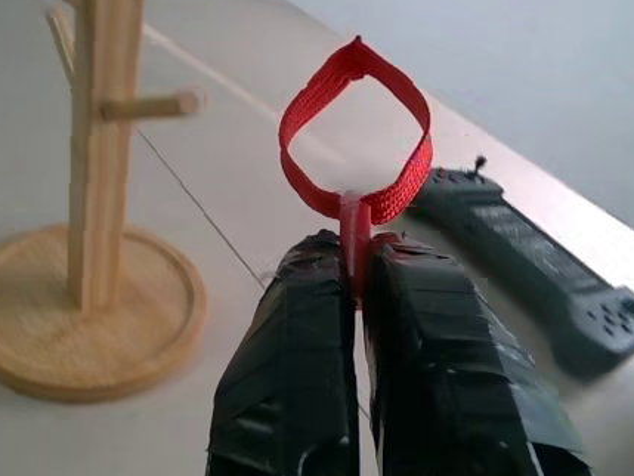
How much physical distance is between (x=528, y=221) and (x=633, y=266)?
0.139m

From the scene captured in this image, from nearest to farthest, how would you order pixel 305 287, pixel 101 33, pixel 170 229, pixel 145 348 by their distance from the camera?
pixel 305 287 → pixel 101 33 → pixel 145 348 → pixel 170 229

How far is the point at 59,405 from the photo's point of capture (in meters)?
0.266

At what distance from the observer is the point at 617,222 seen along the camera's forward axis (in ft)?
1.957

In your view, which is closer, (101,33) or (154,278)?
(101,33)

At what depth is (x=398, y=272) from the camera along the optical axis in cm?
7.7

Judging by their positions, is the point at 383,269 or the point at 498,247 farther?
the point at 498,247

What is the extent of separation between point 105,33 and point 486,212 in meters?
0.336

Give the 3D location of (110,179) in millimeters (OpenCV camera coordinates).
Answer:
(-90, -25, 247)

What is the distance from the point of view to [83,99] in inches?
8.64

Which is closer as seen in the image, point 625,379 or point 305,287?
point 305,287

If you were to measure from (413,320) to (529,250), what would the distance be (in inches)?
15.58

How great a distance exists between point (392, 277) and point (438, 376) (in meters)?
0.017

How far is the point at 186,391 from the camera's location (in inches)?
11.38

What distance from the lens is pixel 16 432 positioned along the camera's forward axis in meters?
0.251

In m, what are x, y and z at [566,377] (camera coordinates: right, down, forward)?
(0.163, 0.091, 0.390)

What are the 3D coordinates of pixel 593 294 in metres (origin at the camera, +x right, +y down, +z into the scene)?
(0.190, 0.039, 0.410)

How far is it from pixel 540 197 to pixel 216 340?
0.409 meters

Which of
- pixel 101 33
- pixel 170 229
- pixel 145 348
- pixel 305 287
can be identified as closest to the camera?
pixel 305 287

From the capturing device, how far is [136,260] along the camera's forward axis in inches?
12.99

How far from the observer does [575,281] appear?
41.8cm

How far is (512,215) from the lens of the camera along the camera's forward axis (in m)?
0.468

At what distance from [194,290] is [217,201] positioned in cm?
10.8
